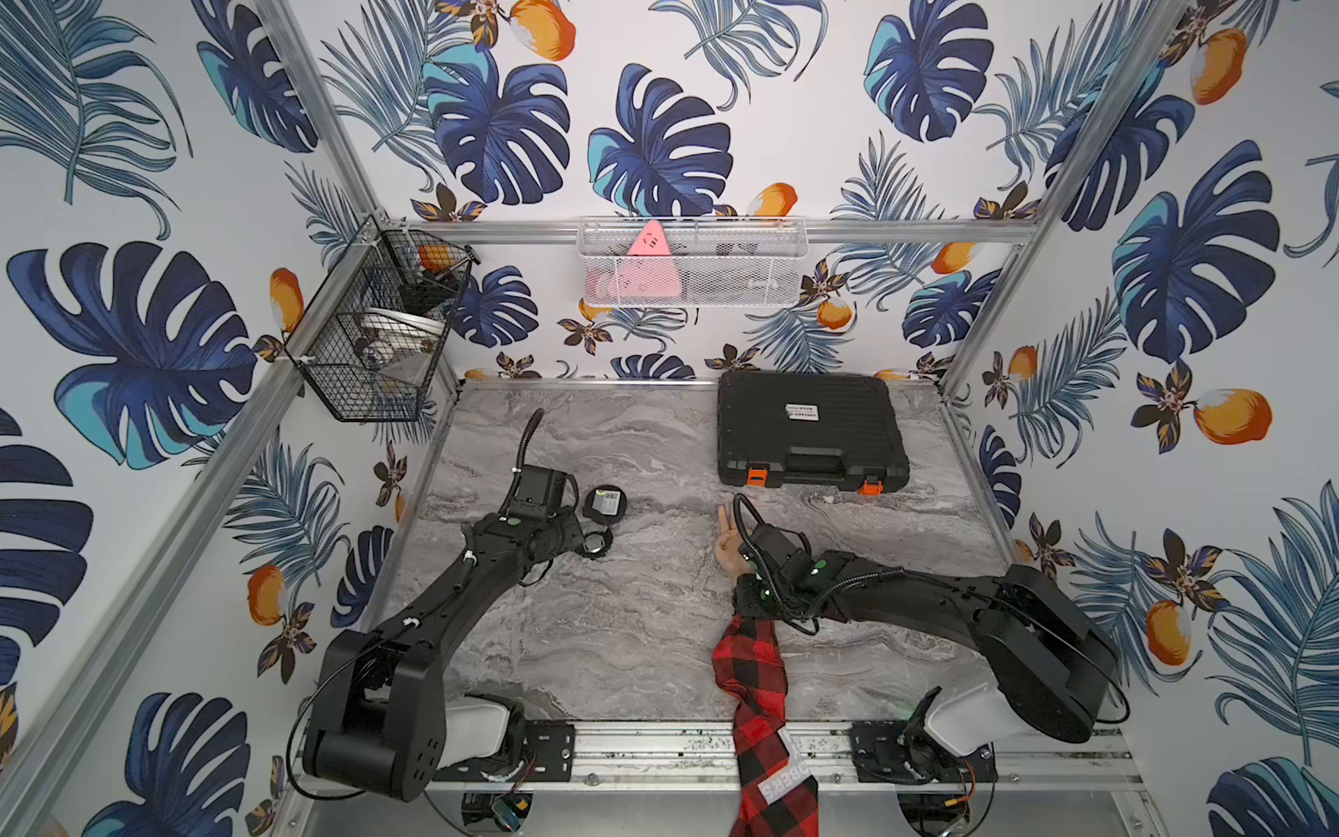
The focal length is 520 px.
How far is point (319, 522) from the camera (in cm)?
81.6
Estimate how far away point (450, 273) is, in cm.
95.1
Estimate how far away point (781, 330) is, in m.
1.164
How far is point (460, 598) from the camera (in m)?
0.507
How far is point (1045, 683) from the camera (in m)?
0.435
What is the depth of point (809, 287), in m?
1.069
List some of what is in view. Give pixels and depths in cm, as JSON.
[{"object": "pink triangular object", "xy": [650, 261], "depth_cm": 94.1}, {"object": "round black disc gadget", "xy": [606, 504], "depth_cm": 101.3}, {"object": "black plastic tool case", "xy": [828, 430], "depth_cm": 106.5}, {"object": "black wire basket", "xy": [367, 347], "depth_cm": 85.3}, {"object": "red plaid sleeved forearm", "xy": [747, 659], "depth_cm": 80.6}]
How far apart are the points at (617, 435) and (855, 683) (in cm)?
65.5
